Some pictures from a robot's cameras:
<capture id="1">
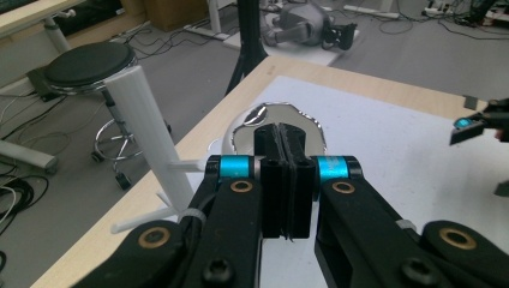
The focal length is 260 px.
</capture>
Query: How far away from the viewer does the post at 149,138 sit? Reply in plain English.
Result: Its depth is about 15.8 cm.
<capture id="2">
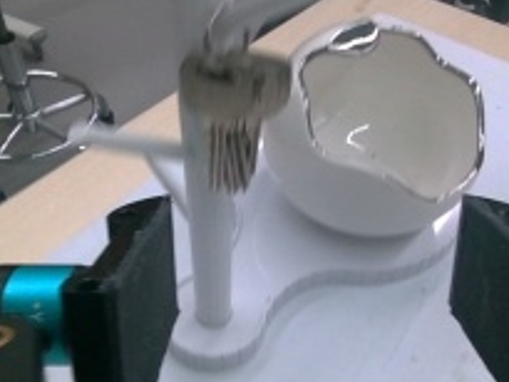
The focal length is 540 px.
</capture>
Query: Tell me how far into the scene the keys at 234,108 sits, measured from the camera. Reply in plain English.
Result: I'd estimate 17.4 cm.
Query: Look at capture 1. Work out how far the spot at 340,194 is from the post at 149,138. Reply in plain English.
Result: Roughly 12.4 cm in a straight line.
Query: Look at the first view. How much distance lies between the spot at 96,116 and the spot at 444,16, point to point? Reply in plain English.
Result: Looks like 287.0 cm.
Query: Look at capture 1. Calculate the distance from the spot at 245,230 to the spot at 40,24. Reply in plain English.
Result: Approximately 189.7 cm.
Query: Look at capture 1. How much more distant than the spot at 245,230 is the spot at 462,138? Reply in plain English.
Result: It's 27.7 cm farther away.
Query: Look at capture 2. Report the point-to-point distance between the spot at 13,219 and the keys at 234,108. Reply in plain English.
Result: That's roughly 26.2 cm.
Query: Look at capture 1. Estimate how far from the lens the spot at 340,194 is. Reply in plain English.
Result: About 7.2 cm from the camera.
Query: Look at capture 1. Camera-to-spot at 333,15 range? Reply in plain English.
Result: Looks like 238.9 cm.
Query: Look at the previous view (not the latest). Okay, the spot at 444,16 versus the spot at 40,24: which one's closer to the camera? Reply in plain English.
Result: the spot at 40,24
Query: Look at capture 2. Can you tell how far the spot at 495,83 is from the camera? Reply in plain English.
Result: 50.4 cm, roughly.
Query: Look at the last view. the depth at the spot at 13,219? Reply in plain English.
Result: I'd say 37.6 cm.
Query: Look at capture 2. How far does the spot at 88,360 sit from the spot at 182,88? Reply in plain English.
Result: I get 11.9 cm.
